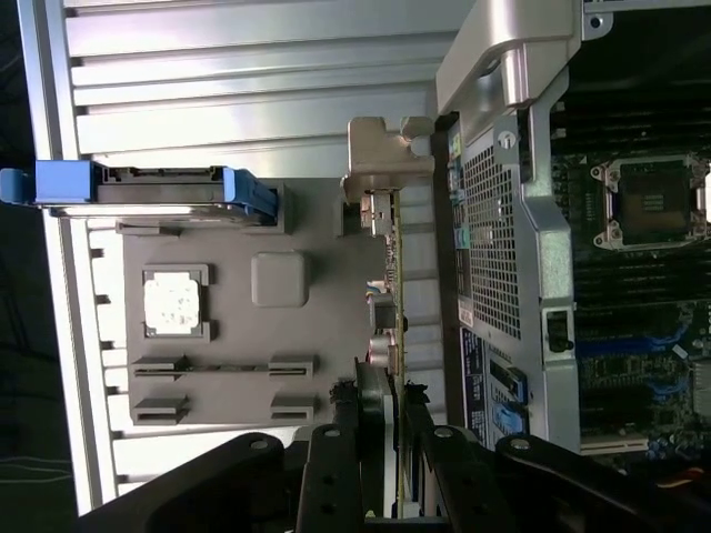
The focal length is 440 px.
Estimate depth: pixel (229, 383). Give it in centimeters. Its depth is about 37.1 centimeters.
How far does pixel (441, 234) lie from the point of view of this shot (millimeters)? Somewhere near 356 millimeters.
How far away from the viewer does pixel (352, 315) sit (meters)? It's about 0.370 meters away.
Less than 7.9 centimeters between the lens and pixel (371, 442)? No.
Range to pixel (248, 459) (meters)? Roughly 0.094 meters.
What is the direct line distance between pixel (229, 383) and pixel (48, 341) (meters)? roughly 1.126 meters
